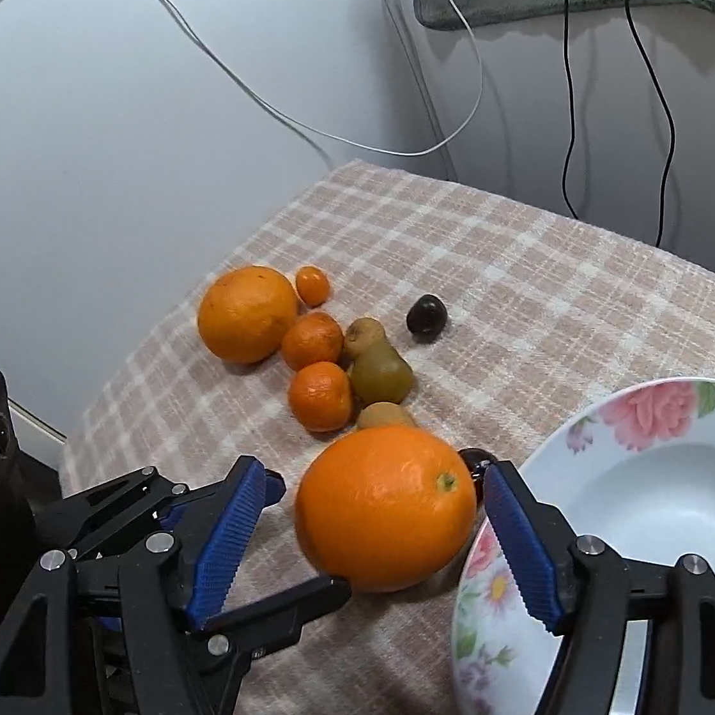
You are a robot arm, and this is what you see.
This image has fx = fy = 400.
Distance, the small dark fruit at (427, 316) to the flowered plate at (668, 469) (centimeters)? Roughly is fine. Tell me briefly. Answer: About 15 centimeters, straight-line.
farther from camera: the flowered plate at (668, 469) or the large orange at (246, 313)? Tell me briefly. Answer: It would be the large orange.
